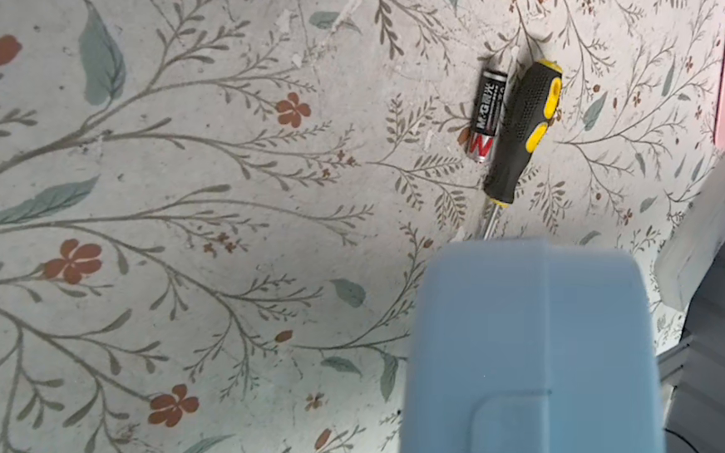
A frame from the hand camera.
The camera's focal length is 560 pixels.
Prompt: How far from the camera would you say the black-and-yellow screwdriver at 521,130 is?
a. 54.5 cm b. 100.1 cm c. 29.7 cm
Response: c.

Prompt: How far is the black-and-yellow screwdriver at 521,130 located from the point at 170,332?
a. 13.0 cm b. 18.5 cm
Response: b.

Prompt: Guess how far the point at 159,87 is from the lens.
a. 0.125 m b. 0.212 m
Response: b.

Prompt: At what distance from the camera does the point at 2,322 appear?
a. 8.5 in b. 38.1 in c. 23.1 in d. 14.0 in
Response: a.

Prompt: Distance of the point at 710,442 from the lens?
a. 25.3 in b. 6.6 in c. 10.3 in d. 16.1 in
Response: a.

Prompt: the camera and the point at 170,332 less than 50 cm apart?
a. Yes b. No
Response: a.

